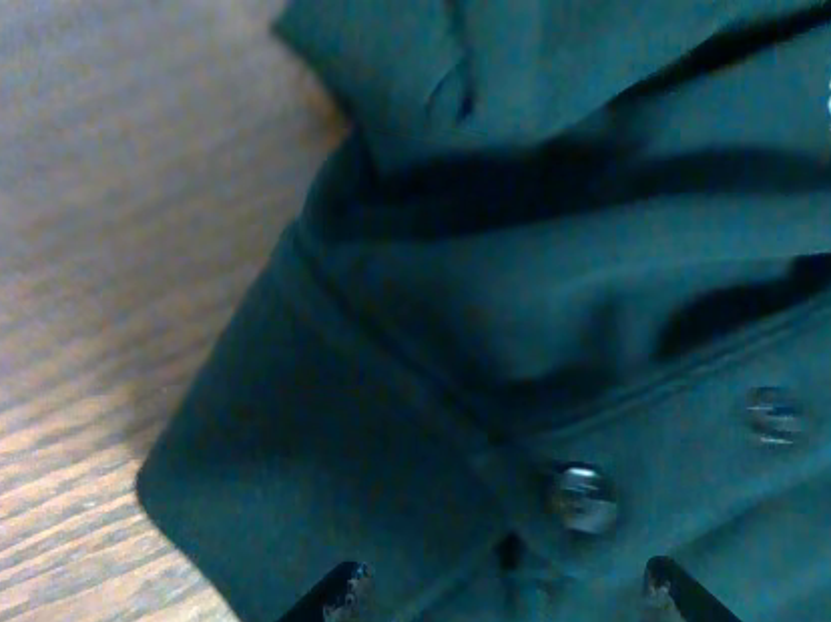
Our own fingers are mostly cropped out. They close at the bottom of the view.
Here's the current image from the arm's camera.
Could you work out how far sideways the hand must move to line up with the cloth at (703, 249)? Write numbers in words. Right by four centimetres.
How far is the cloth in front of your fingers, counting only the gripper's forward direction? Write numbers in words. Six centimetres.
Please report the up or down distance, in the wrist camera image, between the gripper's pointing line and the cloth. Write numbers in words. Up by three centimetres.
